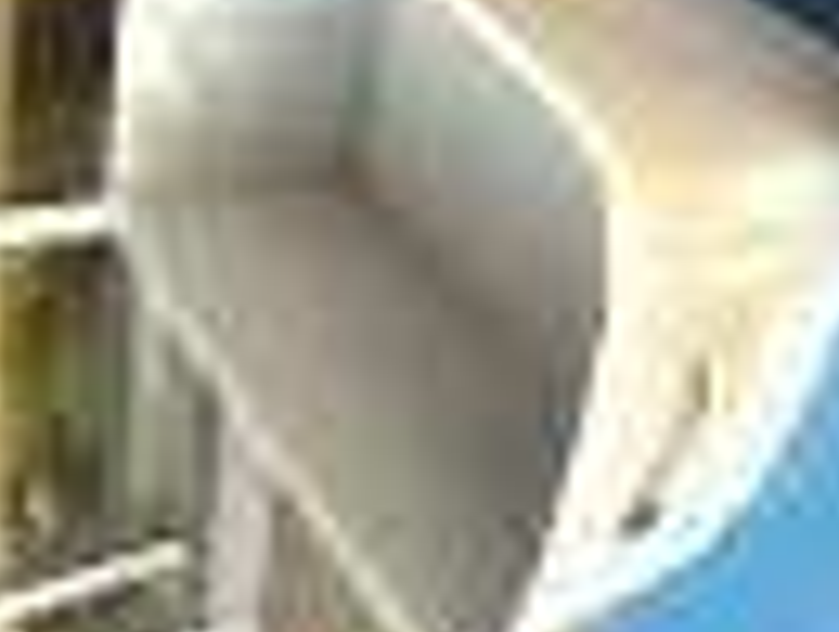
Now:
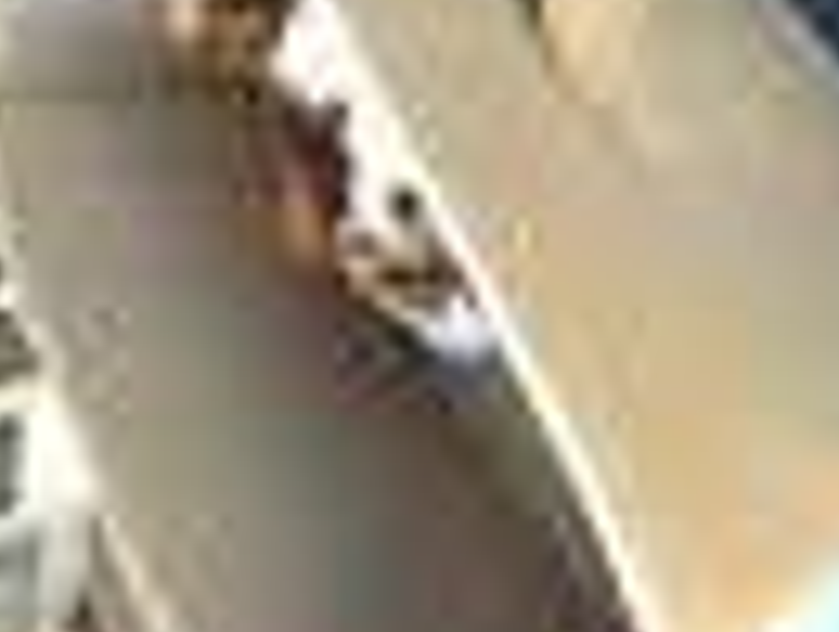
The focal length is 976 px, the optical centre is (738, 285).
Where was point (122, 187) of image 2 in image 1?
[252, 253]
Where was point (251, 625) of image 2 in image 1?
[397, 513]
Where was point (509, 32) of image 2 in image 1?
out of view
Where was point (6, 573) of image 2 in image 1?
out of view
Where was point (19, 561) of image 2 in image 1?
out of view
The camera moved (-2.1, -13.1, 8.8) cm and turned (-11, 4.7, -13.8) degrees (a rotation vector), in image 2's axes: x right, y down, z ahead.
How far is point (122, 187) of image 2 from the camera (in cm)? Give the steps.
Same point in image 1: (252, 253)
Lens distortion: too large to triangulate
Estimated depth ≈ 35.7 cm
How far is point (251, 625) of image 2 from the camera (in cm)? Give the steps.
Same point in image 1: (397, 513)
Lens distortion: too large to triangulate
Estimated depth ≈ 29.1 cm
